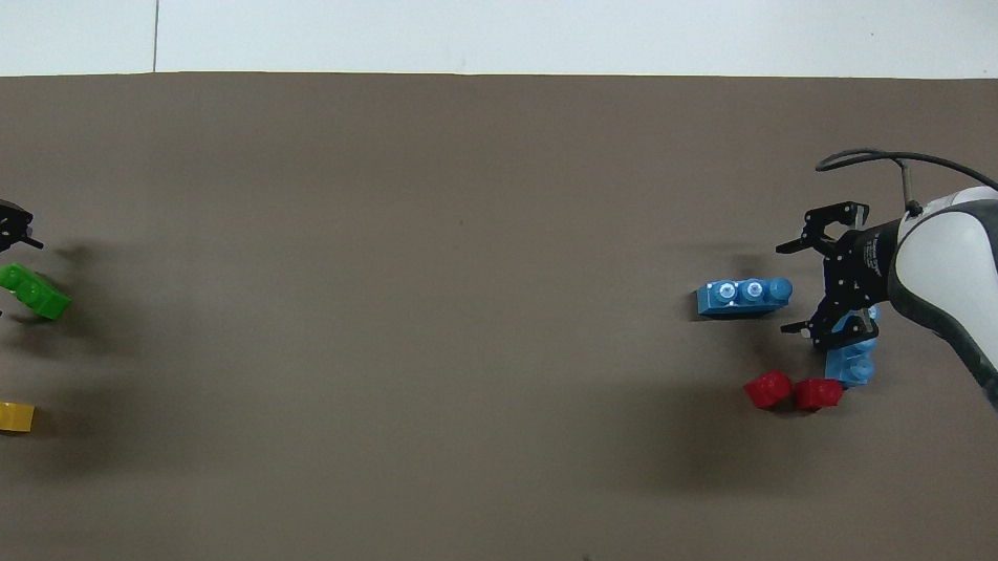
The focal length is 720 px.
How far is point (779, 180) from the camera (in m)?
0.886
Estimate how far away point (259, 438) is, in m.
0.850
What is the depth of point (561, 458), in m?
0.849
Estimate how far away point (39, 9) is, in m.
0.917
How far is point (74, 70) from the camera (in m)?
0.907
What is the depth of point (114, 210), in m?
0.879
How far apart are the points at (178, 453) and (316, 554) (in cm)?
20.1
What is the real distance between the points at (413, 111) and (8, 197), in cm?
51.0
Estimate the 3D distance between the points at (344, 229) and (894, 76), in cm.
71.2
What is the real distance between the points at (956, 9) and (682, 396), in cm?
61.9
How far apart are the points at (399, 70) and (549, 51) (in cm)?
19.0
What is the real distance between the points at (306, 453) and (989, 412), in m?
0.807
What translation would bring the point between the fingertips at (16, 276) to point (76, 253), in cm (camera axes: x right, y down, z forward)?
5.7, -3.2, 2.6
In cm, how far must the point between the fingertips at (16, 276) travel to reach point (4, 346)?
8.6
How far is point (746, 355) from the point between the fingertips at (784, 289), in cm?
8.7
